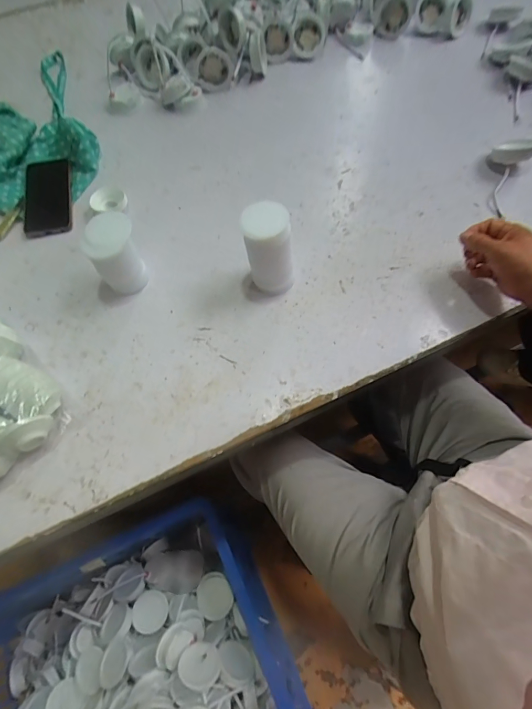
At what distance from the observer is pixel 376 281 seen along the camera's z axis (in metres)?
0.523

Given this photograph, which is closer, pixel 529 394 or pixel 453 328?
pixel 453 328

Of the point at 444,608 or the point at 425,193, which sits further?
the point at 425,193

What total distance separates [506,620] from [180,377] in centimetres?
38.3

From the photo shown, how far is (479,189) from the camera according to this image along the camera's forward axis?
589mm

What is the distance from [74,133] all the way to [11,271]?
10.37 inches

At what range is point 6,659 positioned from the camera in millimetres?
854

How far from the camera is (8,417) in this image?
418mm

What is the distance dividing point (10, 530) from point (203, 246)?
0.445m

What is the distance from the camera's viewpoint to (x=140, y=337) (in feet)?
1.649

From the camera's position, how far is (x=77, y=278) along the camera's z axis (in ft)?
1.795

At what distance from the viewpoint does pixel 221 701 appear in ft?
2.006

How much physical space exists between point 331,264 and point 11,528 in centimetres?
52.1

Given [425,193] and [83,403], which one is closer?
[83,403]

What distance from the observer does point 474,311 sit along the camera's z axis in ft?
1.616

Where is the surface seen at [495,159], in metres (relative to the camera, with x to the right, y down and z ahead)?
(0.374, -0.318, 0.592)

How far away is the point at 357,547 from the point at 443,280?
0.379 meters

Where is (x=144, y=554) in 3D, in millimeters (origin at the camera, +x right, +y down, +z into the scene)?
(-275, 452, 822)

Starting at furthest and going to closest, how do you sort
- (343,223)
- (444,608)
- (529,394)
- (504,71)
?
(529,394) > (504,71) > (343,223) > (444,608)

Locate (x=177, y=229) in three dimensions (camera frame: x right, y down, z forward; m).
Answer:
(-0.143, -0.201, 0.584)

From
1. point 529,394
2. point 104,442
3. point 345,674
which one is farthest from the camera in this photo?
point 529,394

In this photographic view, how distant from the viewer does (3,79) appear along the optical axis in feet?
2.570

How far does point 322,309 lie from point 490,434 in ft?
0.955
